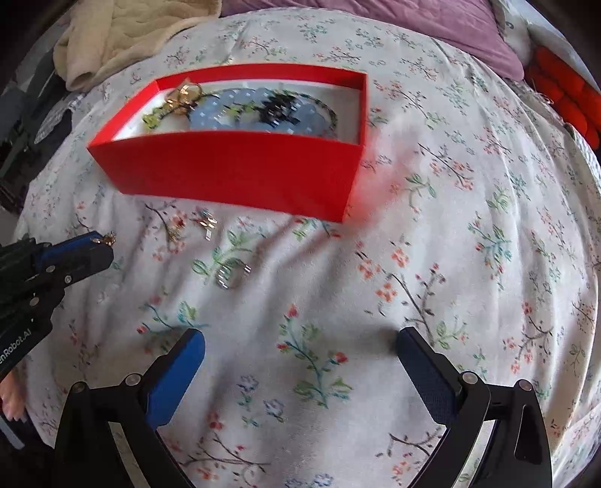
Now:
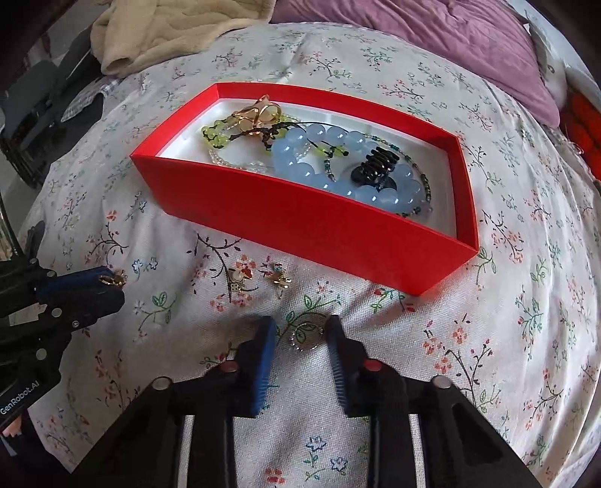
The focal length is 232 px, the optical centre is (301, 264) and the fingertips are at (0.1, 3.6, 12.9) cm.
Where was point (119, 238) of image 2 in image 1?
[86, 221]
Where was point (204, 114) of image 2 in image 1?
[146, 105]
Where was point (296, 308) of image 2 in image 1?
[221, 245]
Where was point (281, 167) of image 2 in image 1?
[194, 127]
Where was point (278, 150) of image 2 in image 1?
[194, 117]
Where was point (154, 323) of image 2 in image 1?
[114, 284]
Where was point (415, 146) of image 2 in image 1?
[327, 91]
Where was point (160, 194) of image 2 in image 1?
[114, 176]
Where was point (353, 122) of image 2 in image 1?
[268, 83]
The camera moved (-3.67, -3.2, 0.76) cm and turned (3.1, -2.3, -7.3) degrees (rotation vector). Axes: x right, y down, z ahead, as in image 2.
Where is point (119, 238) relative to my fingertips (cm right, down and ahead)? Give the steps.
In image 1: (86, 221)
Lens distortion: too large to triangulate
Depth ≈ 13.3 cm
Right of the camera ≈ -13.6 cm
Down from the camera ≈ -1.9 cm
From the fingertips = (right, down, depth) − fingertips = (-13.6, -1.9, 13.3) − (0.1, 3.6, 12.9) = (-13.7, -5.5, 0.4) cm
Between the fingers? no
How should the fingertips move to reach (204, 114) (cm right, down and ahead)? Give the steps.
In image 1: (146, 105)
Lens distortion: too large to triangulate
Depth ≈ 13.1 cm
Right of the camera ≈ -7.0 cm
Down from the camera ≈ -10.8 cm
From the fingertips = (right, down, depth) − fingertips = (-7.0, -10.8, 13.1) − (0.1, 3.6, 12.9) = (-7.1, -14.4, 0.2) cm
Between the fingers? no
